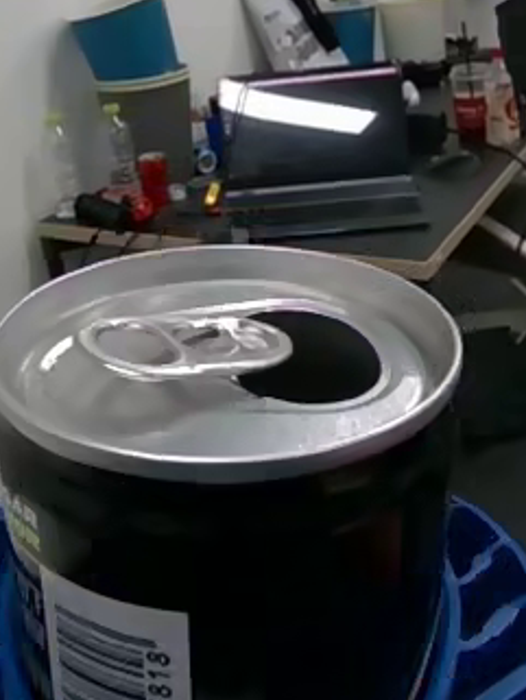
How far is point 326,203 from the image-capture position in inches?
60.29

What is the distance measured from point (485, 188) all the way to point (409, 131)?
0.278 meters

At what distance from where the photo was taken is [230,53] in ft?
7.197

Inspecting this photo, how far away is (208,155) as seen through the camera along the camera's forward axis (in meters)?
1.771

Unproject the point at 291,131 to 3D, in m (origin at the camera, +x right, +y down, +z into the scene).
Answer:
(0.055, -0.417, 1.605)

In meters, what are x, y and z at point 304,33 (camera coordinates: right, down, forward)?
(0.117, -0.873, 2.289)

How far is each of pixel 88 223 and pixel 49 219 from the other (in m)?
0.101

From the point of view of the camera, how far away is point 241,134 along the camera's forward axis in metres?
1.605

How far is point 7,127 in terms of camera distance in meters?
1.559

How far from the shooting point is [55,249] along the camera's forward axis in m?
1.702

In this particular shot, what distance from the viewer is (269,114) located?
1.605 m

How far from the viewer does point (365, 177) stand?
1609 millimetres

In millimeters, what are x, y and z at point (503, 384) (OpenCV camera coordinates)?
(98, 13, 363)

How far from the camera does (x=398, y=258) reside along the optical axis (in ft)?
4.321

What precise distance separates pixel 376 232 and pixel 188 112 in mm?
547
